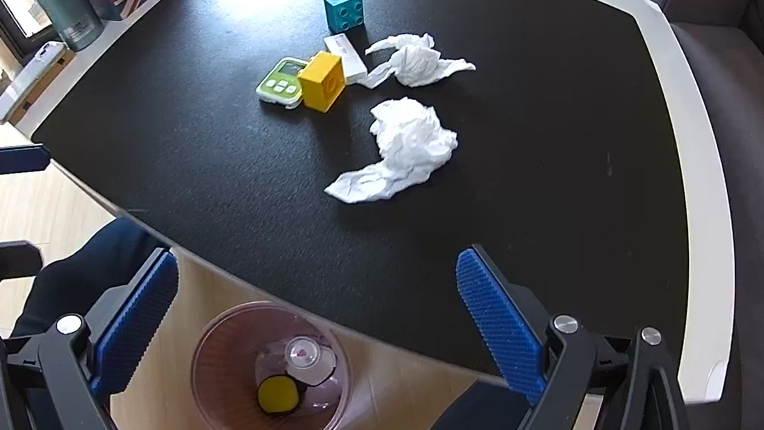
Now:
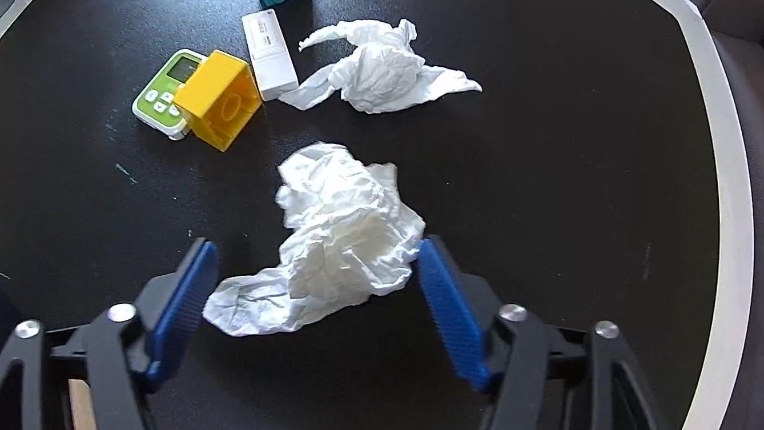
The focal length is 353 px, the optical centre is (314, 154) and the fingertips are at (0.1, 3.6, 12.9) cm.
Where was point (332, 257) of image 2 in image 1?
[406, 142]
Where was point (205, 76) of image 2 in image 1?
[317, 64]
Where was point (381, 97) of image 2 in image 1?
[417, 75]
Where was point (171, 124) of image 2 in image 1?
[290, 97]
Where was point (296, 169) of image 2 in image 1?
[382, 109]
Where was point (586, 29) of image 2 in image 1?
[553, 32]
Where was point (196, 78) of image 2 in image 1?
[311, 66]
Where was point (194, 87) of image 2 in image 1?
[311, 70]
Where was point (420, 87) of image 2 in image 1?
[438, 71]
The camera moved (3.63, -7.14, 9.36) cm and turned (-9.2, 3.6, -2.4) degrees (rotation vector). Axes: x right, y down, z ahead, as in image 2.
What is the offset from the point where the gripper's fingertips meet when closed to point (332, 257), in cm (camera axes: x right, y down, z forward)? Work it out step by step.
Match in image 1: (406, 142)
Lens distortion: small
With the camera's turn undone = (406, 142) rotated by (9.2, -3.6, 2.4) degrees = (386, 88)
Parallax in y = 88 - 257 = -169 px
Pixels from centre = 88 - 154 = -66 px
Depth = (focal length × move down - pixels from centre × move ahead) / parallax = (353 × (-7.14) - (-66) × 9.36) / (-169) = (-2520.42 - (-617.76)) / (-169) = -1902.66 / (-169) = 11.3 cm
Right of the camera = (x - centre x) × depth / focal length = (332 - 314) × 11.3 / 353 = 0.6 cm
Down from the camera = (y - centre y) × depth / focal length = (257 - 154) × 11.3 / 353 = 3.3 cm
Offset = (right, down, depth) - fingertips = (0.6, 3.3, 11.3) - (0.1, 3.6, 12.9) = (0.5, -0.3, -1.6) cm
Between the fingers? yes
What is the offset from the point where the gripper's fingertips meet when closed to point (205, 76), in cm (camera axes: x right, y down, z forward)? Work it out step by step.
Match in image 1: (317, 64)
Lens distortion: small
With the camera's turn undone = (317, 64) rotated by (9.2, -3.6, 2.4) degrees = (300, 0)
Parallax in x = 300 - 205 = 95 px
Pixels from centre = 300 - 314 = -14 px
Depth = (focal length × move right - pixels from centre × move ahead) / parallax = (353 × 3.63 - (-14) × 9.36) / 95 = (1281.39 - (-131.04)) / 95 = 1412.43 / 95 = 14.9 cm
Right of the camera ≈ -4.8 cm
Down from the camera ≈ -3.5 cm
Offset = (right, down, depth) - fingertips = (-4.8, -3.5, 14.9) - (0.1, 3.6, 12.9) = (-4.9, -7.1, 2.0) cm
Between the fingers? no
